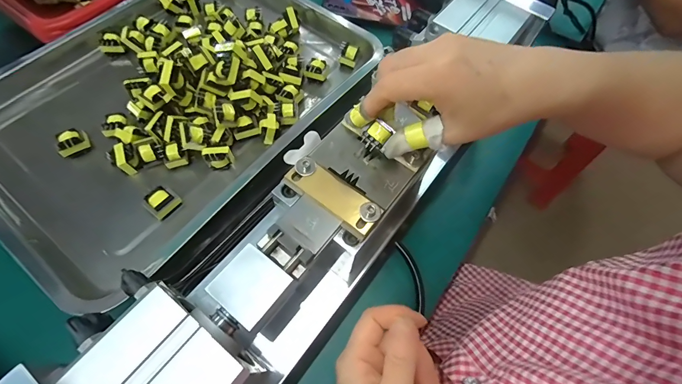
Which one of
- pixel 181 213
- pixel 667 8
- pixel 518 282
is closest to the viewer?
pixel 181 213

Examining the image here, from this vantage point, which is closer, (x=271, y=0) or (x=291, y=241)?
(x=291, y=241)

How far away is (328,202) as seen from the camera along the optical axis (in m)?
0.246

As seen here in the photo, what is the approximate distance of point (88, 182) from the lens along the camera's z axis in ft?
1.076

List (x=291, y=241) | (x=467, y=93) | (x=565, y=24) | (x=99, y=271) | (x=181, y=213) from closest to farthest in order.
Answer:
(x=467, y=93)
(x=291, y=241)
(x=99, y=271)
(x=181, y=213)
(x=565, y=24)

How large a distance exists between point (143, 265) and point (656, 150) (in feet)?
1.383

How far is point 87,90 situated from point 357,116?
1.045 ft

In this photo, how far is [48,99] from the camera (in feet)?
1.173

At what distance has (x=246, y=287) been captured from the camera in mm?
213

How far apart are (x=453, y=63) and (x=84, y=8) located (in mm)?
464

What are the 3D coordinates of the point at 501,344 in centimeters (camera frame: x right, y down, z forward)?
(12.1, 11.5, 25.4)

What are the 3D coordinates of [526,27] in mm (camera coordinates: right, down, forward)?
(172, -152, 312)

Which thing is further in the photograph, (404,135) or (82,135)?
(82,135)

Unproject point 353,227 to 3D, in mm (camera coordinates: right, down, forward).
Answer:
(9, 25, 238)

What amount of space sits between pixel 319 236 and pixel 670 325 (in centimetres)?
20.2

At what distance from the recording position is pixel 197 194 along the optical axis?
324mm

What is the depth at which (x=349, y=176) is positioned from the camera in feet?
0.864

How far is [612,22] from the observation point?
29.34 inches

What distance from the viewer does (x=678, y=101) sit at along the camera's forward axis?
24.9 cm

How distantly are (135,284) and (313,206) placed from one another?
128 mm

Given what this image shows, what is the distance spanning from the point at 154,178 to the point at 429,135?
260mm

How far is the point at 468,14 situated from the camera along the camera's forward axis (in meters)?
0.330
